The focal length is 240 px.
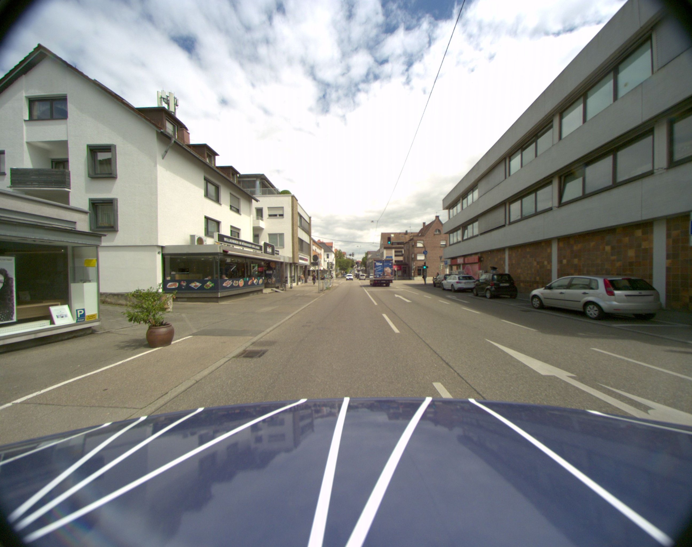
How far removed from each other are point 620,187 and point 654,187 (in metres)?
2.24

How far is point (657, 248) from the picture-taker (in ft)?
29.9

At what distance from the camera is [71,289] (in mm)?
6048

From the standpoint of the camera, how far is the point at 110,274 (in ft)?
40.8

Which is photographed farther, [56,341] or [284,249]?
[284,249]

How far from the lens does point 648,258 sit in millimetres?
9435

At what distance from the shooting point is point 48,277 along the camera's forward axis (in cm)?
612

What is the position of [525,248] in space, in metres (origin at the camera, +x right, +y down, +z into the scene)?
(12.59, -1.94, 17.22)

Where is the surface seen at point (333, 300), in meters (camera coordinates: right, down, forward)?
(-0.92, 1.57, 15.49)

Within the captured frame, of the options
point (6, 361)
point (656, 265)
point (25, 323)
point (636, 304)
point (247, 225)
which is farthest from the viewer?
point (247, 225)

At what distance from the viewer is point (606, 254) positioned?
11.1 meters

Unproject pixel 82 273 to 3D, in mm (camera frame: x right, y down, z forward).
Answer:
(-6524, -72, 5981)

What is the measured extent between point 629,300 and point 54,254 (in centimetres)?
1600

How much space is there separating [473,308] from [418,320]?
4.80m

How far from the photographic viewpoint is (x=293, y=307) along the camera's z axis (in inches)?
484

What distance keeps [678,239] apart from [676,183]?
6.49 ft

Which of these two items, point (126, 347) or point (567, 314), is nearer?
point (126, 347)

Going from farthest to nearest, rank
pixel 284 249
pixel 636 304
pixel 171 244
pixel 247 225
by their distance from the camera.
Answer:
1. pixel 284 249
2. pixel 247 225
3. pixel 171 244
4. pixel 636 304

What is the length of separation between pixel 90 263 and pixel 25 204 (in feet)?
5.09

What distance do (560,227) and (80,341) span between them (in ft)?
65.0

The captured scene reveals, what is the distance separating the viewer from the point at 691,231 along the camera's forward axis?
6.65m

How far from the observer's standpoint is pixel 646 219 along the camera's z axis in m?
8.92

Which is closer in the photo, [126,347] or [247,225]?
[126,347]
